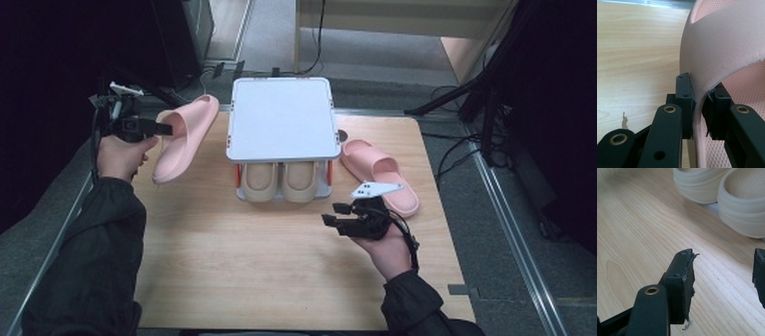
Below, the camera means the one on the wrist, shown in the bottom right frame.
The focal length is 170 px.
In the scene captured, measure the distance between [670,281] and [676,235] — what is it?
18.3 centimetres

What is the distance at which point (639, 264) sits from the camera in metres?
0.246

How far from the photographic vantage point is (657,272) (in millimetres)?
228

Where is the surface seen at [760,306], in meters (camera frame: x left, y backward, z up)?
(-0.081, -0.160, -0.055)

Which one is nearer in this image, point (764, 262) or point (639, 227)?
point (764, 262)

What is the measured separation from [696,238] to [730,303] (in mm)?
103

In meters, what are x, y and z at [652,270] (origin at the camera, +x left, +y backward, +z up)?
(0.036, -0.233, -0.025)

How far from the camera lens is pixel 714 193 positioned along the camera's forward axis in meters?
0.234

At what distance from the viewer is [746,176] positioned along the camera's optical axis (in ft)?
0.650

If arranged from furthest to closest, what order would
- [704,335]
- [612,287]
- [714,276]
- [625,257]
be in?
[625,257], [612,287], [714,276], [704,335]

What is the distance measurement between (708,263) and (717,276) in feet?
0.072

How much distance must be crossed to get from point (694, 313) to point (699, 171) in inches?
6.75

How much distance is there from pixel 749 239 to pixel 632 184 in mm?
282

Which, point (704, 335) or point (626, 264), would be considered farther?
point (626, 264)

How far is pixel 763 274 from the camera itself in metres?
0.084

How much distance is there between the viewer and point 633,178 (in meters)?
0.391

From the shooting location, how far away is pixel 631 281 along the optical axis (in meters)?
0.235

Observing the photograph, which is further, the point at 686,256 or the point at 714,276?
the point at 714,276

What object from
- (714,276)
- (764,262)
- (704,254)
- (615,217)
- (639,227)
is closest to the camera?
(764,262)

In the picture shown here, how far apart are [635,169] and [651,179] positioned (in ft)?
0.240

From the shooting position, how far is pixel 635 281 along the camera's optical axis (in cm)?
23.3

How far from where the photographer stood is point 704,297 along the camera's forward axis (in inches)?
7.36

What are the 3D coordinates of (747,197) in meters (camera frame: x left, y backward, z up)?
(-0.079, -0.191, 0.065)
